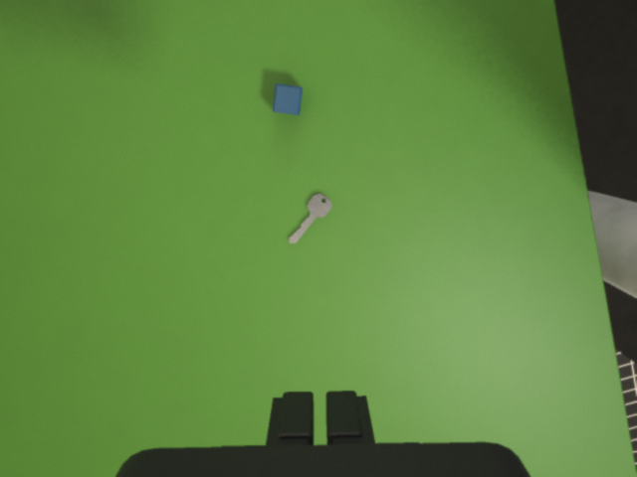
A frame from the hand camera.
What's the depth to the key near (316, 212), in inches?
That's 14.0 inches.

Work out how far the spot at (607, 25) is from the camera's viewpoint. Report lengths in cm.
The depth is 69.0 centimetres.

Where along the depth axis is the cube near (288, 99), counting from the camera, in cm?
The camera is 31.7 centimetres from the cube near (288, 99).

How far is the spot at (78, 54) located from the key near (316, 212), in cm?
The distance is about 21.8 centimetres.

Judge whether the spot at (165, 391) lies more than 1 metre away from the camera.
No

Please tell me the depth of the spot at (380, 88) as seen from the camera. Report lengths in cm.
Estimated at 33.5 centimetres.

